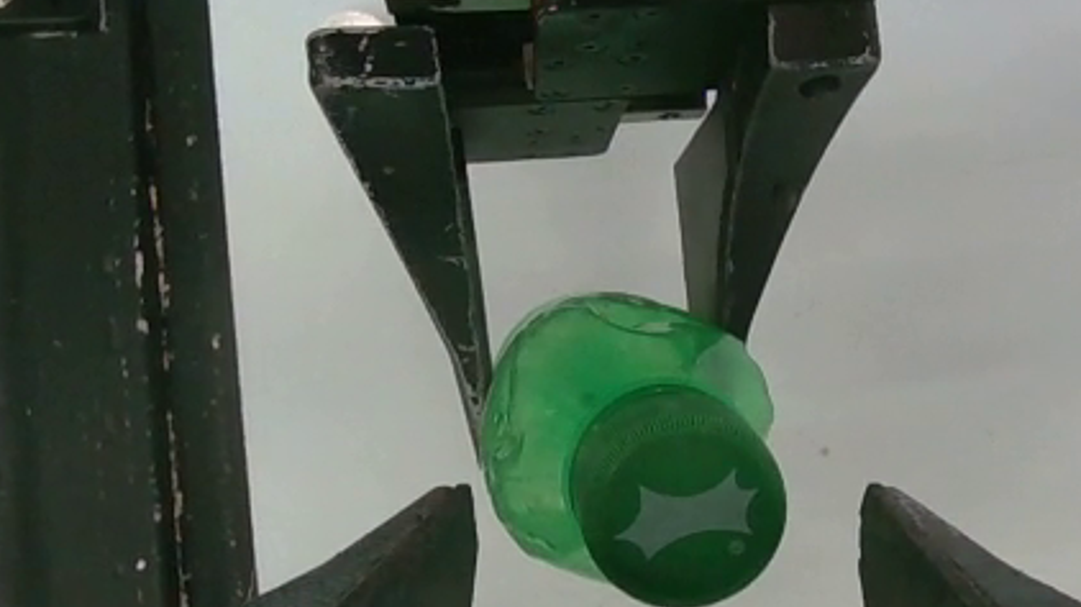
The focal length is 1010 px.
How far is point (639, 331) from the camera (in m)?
0.195
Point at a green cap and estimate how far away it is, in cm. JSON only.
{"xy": [674, 485], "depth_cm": 14.1}
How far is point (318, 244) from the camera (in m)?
0.433
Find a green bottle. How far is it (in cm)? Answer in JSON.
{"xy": [628, 467], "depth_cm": 14.1}
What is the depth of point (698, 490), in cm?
14.1
